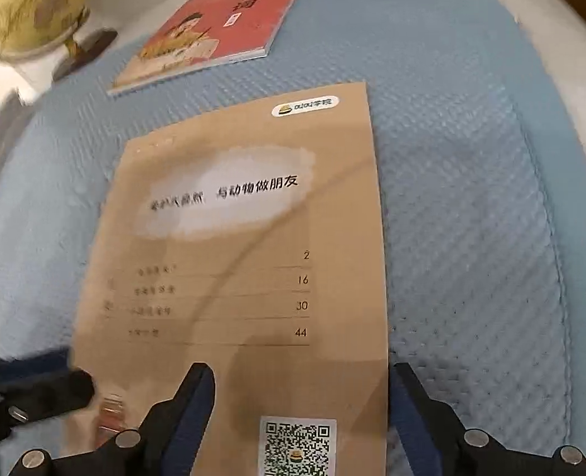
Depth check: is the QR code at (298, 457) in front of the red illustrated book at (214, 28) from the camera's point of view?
yep
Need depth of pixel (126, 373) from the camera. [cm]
13.3 centimeters
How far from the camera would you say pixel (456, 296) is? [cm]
11.0 centimeters
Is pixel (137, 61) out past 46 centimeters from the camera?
nope
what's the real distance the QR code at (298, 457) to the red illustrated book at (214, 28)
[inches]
12.0 inches
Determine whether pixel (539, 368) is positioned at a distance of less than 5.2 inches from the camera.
yep
